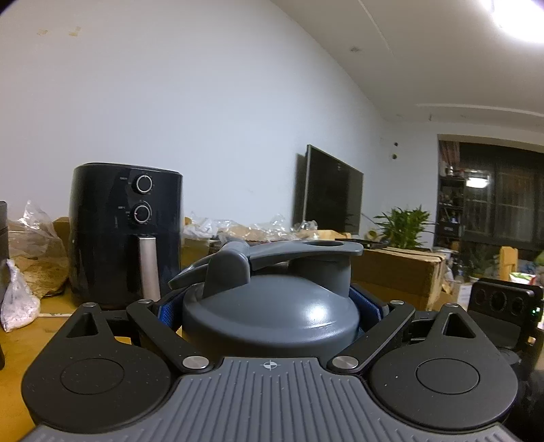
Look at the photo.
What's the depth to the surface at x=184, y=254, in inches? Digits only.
28
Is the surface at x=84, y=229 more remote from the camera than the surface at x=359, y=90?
No.
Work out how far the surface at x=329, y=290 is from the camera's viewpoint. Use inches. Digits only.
4
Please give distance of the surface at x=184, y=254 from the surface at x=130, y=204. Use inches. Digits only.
13
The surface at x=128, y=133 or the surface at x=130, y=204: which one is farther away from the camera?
surface at x=128, y=133
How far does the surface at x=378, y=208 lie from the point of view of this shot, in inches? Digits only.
115
